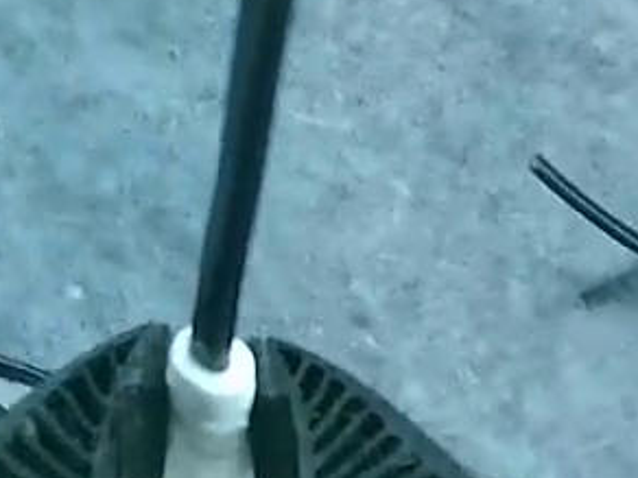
deeper of pixel (346, 400) and pixel (175, 108): pixel (175, 108)
deeper of pixel (208, 29) and pixel (77, 446): pixel (208, 29)
pixel (130, 232) z distance from camera (m): 0.234
